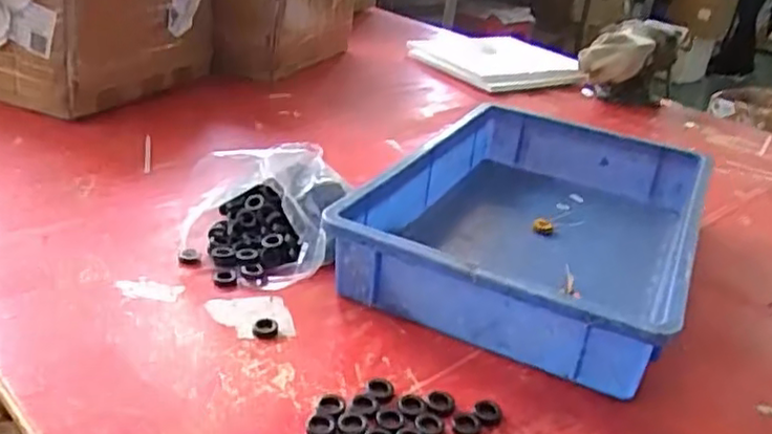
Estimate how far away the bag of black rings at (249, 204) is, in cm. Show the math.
Edges: (188, 190), (348, 190)
Physical span ≈ 14.9 cm
Span in the image = 348 - 188 = 160 px
Focal length ≈ 710 px
Depth = focal length × physical span / span in the image = 710 × 14.9 / 160 = 66.1 cm
